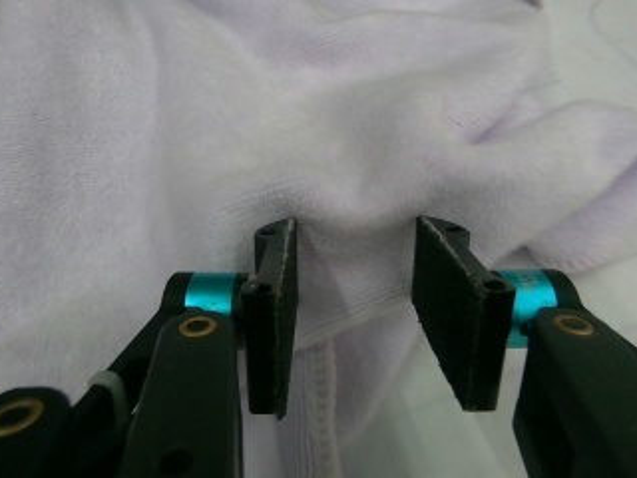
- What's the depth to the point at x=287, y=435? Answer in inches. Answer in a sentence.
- In this image, the depth of the point at x=287, y=435 is roughly 3.6 in.
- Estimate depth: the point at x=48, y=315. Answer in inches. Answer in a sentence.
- The estimated depth of the point at x=48, y=315 from the camera is 4.5 in.
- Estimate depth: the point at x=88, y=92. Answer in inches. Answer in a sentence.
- The estimated depth of the point at x=88, y=92 from the camera is 6.4 in.
